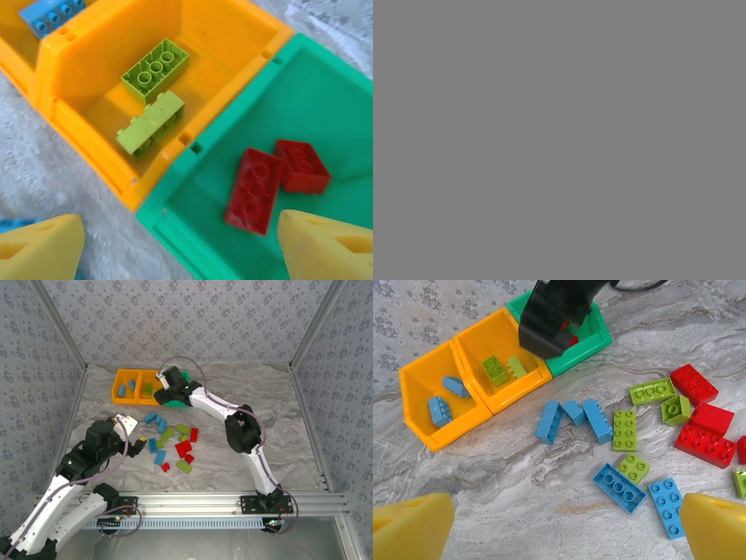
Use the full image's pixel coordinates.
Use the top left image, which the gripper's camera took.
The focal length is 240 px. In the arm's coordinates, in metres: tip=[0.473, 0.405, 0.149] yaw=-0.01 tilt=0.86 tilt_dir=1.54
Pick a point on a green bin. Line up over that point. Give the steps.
Green bin: pixel (324, 107)
Going straight down, the gripper lands at: (177, 229)
Offset right in the picture ≈ 0.124 m
Offset up in the picture ≈ 0.091 m
Picture right, in the arm's axes = (cos(yaw), sin(yaw)) = (cos(-0.01), sin(-0.01)) = (1.000, -0.010)
Picture up, in the arm's axes = (-sin(yaw), cos(yaw)) = (0.010, 1.000)
Move = offset right * picture right + offset up * picture up = 0.124 * (1.000, -0.010) + 0.091 * (0.010, 1.000) = (0.125, 0.090) m
New position = tip + move = (0.473, 0.405) + (0.125, 0.090) = (0.598, 0.495) m
Distance to move = sqrt(0.125^2 + 0.090^2) = 0.154 m
Lined up to begin with (within 0.02 m)? 0.154 >= 0.02, so no
